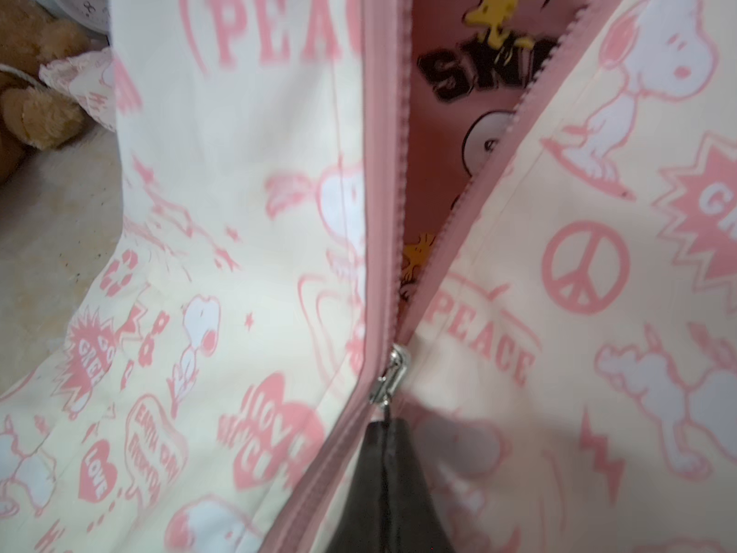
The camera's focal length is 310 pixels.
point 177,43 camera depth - 8.3 centimetres
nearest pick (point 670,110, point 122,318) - Point 670,110
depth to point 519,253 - 11.0 centimetres
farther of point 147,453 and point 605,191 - Point 147,453
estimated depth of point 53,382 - 19.0 centimetres
